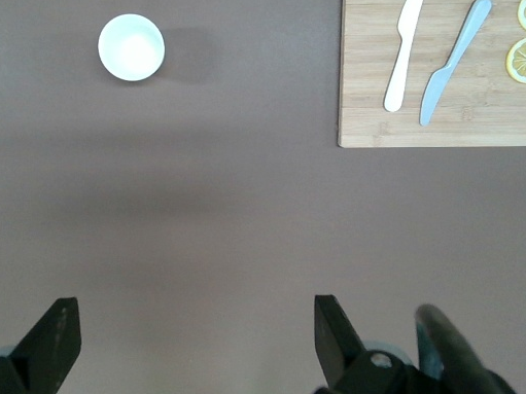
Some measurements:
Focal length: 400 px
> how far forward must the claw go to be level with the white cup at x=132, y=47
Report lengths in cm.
36.1
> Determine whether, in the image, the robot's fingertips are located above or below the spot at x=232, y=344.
Above
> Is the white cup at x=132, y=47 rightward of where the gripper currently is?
No
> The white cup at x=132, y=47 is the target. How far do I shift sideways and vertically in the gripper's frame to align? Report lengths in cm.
10.0 to the left; 15.7 up
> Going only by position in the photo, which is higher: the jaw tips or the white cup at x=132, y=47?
The white cup at x=132, y=47
